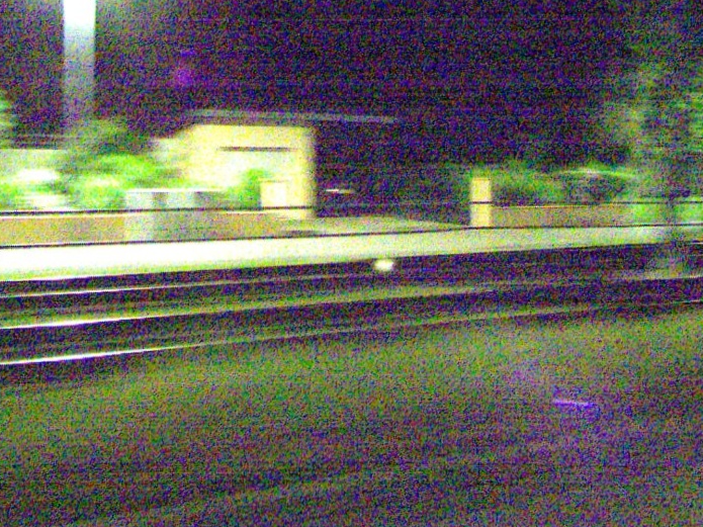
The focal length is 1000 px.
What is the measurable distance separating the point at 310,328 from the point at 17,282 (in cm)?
521

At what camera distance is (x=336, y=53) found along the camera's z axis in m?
39.1

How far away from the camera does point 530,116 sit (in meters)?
39.7

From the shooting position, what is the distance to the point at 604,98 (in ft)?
120

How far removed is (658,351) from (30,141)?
24.7m

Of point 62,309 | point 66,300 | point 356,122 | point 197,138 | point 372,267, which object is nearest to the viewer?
point 62,309

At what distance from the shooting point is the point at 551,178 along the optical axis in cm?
3185

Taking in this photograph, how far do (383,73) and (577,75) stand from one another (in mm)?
7944

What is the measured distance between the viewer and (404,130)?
1974 inches

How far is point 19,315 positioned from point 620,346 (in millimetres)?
5708

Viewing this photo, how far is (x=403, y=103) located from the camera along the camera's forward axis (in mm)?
39817

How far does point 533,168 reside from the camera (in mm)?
32378

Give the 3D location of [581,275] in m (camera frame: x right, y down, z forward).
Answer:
(3.06, 0.13, 13.63)

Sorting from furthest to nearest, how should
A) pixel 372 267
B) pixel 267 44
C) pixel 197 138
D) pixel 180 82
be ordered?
pixel 180 82 > pixel 267 44 > pixel 197 138 > pixel 372 267

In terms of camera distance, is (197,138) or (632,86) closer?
(197,138)

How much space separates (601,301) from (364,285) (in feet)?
9.64

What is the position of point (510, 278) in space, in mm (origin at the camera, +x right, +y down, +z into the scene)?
(1947, 157, 12486)

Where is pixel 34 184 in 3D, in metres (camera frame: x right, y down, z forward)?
(-6.76, -1.62, 20.88)

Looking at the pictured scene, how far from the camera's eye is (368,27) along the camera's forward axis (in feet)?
126

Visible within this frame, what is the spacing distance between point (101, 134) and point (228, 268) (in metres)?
16.2

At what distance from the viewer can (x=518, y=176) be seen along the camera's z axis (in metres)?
28.3

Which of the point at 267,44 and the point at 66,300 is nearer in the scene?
the point at 66,300

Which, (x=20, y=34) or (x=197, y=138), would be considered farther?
(x=20, y=34)
